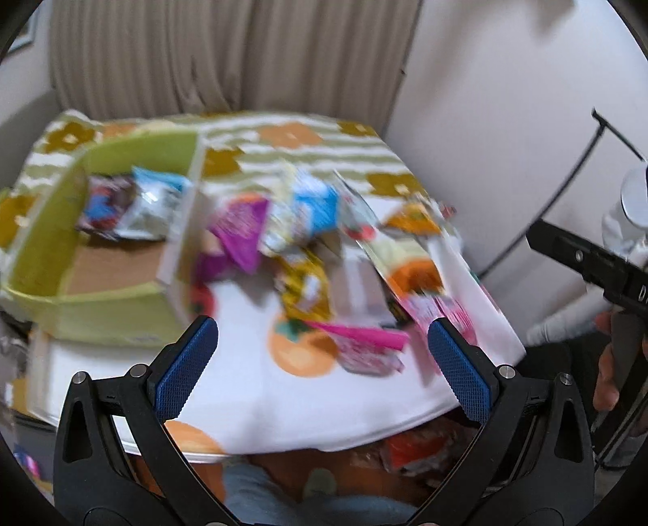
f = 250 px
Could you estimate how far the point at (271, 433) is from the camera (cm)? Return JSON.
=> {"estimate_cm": 19.9}
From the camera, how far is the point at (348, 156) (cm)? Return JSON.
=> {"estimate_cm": 98.4}
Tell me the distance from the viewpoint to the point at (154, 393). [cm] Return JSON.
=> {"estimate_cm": 5.6}
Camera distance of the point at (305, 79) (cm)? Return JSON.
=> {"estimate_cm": 115.8}
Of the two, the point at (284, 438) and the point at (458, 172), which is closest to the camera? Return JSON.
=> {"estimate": "point at (284, 438)"}
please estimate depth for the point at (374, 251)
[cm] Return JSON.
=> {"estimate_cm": 34.7}
